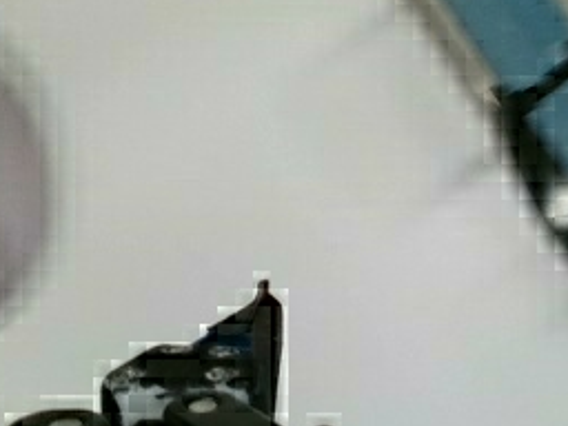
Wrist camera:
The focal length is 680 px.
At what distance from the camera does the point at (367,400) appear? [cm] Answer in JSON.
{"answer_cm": 46.6}
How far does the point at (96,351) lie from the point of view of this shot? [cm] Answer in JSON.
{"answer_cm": 48.2}
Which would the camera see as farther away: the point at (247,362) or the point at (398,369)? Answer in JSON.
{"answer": "point at (398,369)"}
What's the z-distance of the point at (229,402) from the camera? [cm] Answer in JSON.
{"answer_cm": 10.5}
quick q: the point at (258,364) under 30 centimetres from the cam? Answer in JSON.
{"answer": true}
